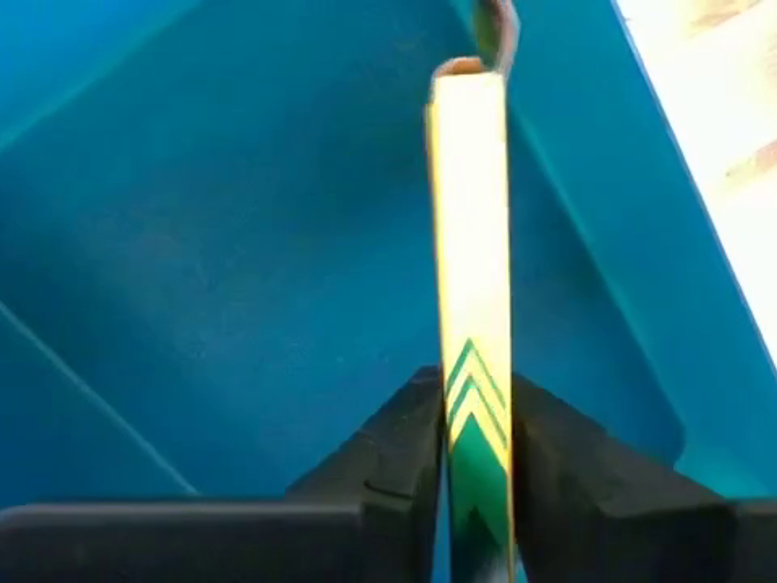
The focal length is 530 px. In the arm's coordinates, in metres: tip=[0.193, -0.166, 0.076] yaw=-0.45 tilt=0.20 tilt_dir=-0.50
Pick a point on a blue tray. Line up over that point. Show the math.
Blue tray: at (190, 276)
Spot straight below the gripper: (405, 276)
Gap right in the picture: about -0.071 m
Gap up in the picture: about 0.004 m
Picture right, in the arm's axes = (cos(yaw), sin(yaw)) = (cos(-0.45), sin(-0.45)) = (0.900, -0.435)
Picture up, in the arm's axes = (-sin(yaw), cos(yaw)) = (0.435, 0.900)
Move = gap right * picture right + gap up * picture up = -0.071 * (0.900, -0.435) + 0.004 * (0.435, 0.900) = (-0.062, 0.034) m
Goal = tip + move = (0.193, -0.166) + (-0.062, 0.034) = (0.131, -0.132) m
Distance to move = sqrt((-0.062)^2 + 0.034^2) = 0.071 m
Already lined up (within 0.02 m)? 0.071 >= 0.02, so no
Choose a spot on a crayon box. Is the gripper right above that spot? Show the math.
Crayon box: at (471, 276)
Spot straight below the gripper: (405, 276)
Gap right in the picture: about -0.008 m, ignoring height (the point only appears right of the landing spot because of the viewpoint)
Gap up in the picture: about 0.033 m
Picture right, in the arm's axes = (cos(yaw), sin(yaw)) = (cos(-0.45), sin(-0.45)) = (0.900, -0.435)
Picture up, in the arm's axes = (-sin(yaw), cos(yaw)) = (0.435, 0.900)
Move = gap right * picture right + gap up * picture up = -0.008 * (0.900, -0.435) + 0.033 * (0.435, 0.900) = (0.007, 0.033) m
Goal = tip + move = (0.193, -0.166) + (0.007, 0.033) = (0.200, -0.133) m
Distance to move = sqrt(0.007^2 + 0.033^2) = 0.034 m
Lined up (within 0.02 m)? 0.034 >= 0.02, so no
